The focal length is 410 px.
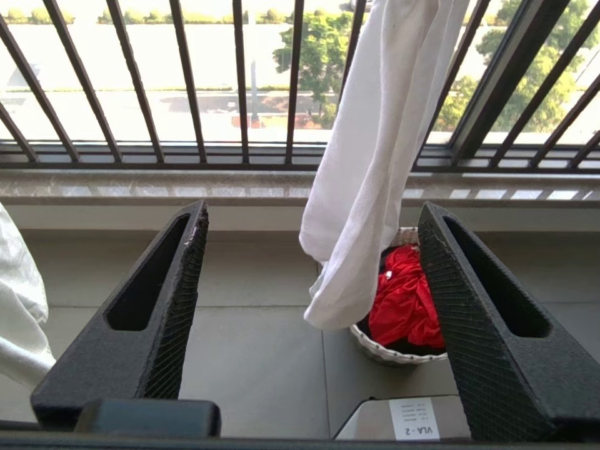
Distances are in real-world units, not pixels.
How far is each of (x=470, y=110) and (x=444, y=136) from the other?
14.9 centimetres

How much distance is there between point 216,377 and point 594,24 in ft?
4.565

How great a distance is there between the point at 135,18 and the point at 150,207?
602mm

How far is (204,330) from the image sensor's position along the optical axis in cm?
131.4

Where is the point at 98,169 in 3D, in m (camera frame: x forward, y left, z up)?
(1.268, 0.649, 0.180)

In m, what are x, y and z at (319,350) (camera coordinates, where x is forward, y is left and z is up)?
(1.303, -0.061, -0.405)

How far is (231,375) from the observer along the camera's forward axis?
1.250 meters

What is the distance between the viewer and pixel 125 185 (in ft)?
4.193

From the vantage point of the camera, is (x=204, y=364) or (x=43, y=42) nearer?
(x=43, y=42)

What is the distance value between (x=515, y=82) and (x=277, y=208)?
76.7 cm

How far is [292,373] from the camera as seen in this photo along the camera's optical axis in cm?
126.2

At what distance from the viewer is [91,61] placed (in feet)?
3.302

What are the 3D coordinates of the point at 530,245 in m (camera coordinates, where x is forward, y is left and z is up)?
(1.530, -0.845, -0.075)

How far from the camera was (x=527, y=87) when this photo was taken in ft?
3.910

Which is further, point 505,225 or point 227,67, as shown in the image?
point 505,225

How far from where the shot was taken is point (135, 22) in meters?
0.930

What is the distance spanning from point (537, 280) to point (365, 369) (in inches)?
27.75

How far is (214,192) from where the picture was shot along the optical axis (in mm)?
1301

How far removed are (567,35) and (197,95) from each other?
0.971 metres

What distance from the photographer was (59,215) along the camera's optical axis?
134.6cm

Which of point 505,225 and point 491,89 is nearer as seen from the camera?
point 491,89
